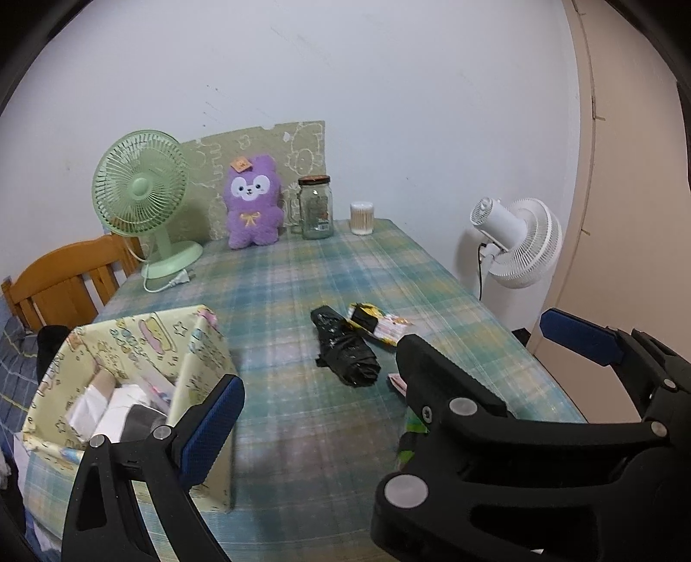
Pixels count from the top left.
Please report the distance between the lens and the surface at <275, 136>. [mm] 546 mm
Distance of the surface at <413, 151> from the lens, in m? 0.640 m
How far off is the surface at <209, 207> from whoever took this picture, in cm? 59.7 cm
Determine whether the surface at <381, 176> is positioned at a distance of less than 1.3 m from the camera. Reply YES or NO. YES
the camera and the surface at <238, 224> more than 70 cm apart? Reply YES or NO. NO
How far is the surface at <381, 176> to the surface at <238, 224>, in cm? 39.5 cm
